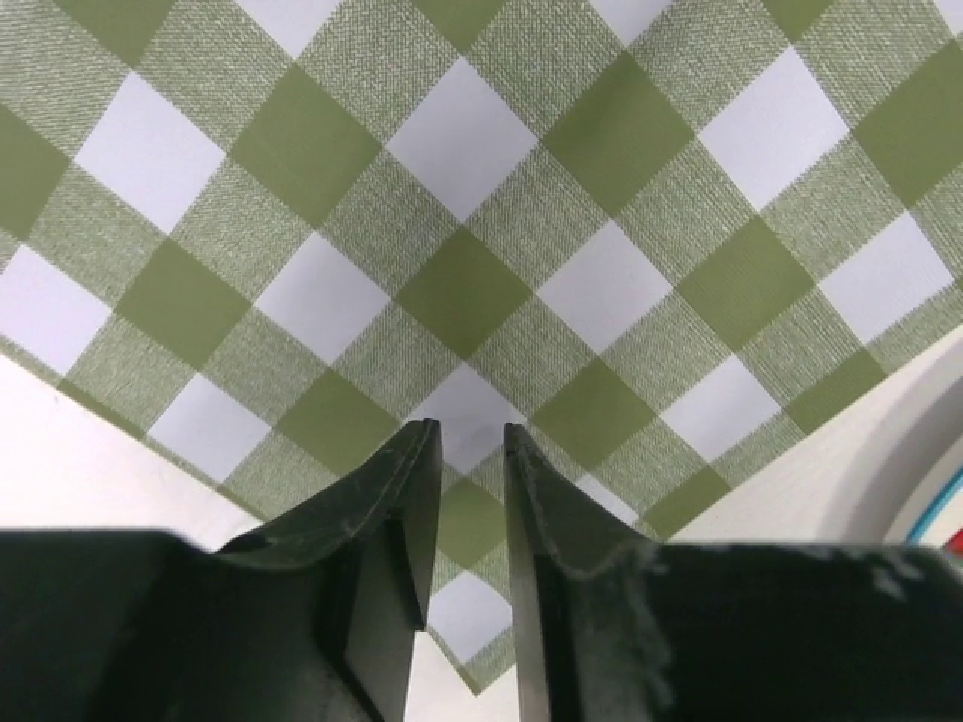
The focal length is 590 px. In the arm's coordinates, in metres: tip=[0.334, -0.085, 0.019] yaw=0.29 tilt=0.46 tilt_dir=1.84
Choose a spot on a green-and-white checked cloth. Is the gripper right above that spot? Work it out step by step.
Green-and-white checked cloth: at (647, 232)
Spot straight below the gripper: (466, 411)
Offset right in the image ≈ 0.044 m
Offset up in the image ≈ 0.049 m
Image right, in the arm's axes = (cos(yaw), sin(yaw)) = (cos(0.29), sin(0.29)) = (0.958, 0.286)
Image up, in the arm's axes = (-sin(yaw), cos(yaw)) = (-0.286, 0.958)
Move = offset right × image right + offset up × image up = 0.044 × (0.958, 0.286) + 0.049 × (-0.286, 0.958) = (0.028, 0.060) m
Goal = tip + move = (0.334, -0.085) + (0.028, 0.060) = (0.362, -0.025) m
Distance to move = √(0.028² + 0.060²) = 0.066 m
Lined up (within 0.02 m)? 0.066 ≥ 0.02, so no
